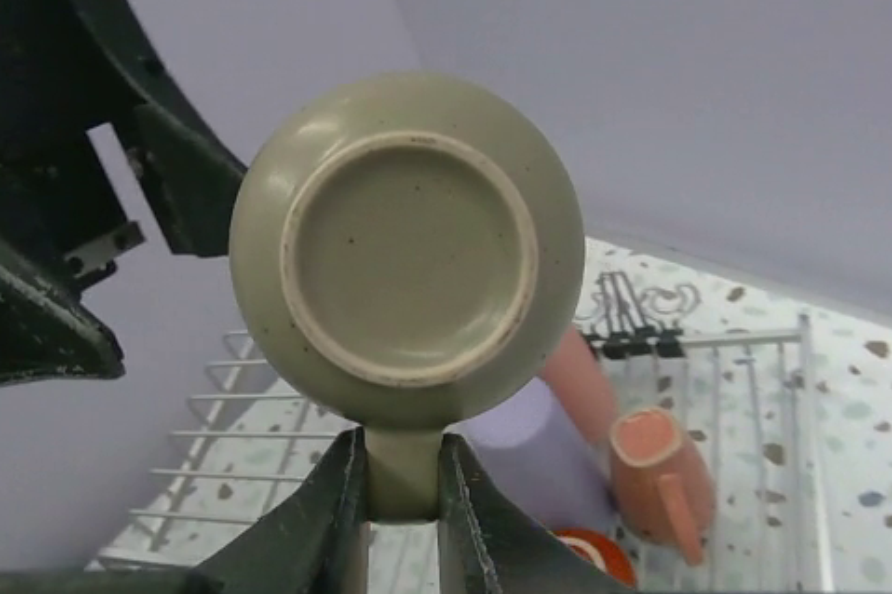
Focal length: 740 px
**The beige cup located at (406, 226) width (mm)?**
56 millimetres.

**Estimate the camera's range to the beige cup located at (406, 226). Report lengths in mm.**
111 millimetres.

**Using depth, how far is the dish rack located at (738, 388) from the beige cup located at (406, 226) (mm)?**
576 millimetres.

